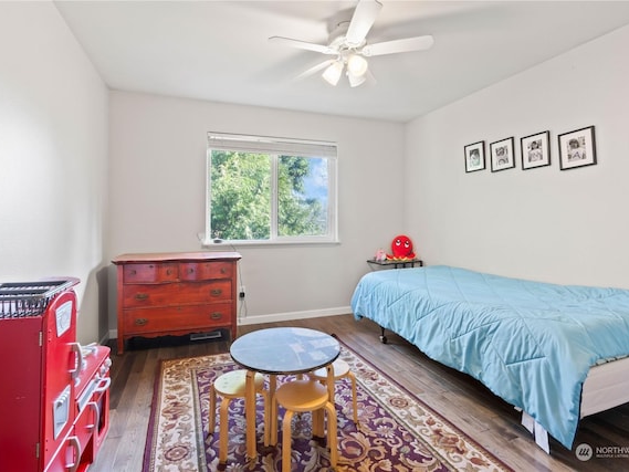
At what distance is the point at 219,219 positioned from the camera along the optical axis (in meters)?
3.49

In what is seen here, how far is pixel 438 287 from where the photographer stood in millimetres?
2577

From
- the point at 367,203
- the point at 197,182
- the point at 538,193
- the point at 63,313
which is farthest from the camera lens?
the point at 367,203

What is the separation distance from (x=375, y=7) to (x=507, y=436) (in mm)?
2275

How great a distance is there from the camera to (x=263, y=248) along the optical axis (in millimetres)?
3590

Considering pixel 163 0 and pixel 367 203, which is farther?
pixel 367 203

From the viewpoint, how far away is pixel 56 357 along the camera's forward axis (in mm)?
1054

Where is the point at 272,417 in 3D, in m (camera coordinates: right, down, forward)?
(-0.21, 0.90, 1.63)

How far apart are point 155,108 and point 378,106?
231cm

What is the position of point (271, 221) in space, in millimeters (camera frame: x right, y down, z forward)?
(-491, -161, 3673)

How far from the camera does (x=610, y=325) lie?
1683mm

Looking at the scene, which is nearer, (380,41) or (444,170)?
(380,41)

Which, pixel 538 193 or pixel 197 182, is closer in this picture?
pixel 538 193

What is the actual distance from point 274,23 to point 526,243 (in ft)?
8.56

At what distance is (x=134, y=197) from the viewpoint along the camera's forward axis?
313 centimetres

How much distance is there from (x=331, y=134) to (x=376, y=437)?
3114 millimetres

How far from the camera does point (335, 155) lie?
12.8 ft

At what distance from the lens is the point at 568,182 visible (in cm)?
255

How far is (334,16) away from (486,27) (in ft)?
3.32

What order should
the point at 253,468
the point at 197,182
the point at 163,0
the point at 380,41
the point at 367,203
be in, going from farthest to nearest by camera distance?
the point at 367,203 > the point at 197,182 > the point at 380,41 > the point at 163,0 > the point at 253,468

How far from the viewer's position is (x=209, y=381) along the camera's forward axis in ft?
7.43

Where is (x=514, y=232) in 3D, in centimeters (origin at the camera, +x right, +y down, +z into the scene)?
(175, -3, 295)

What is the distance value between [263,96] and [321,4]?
1.45m
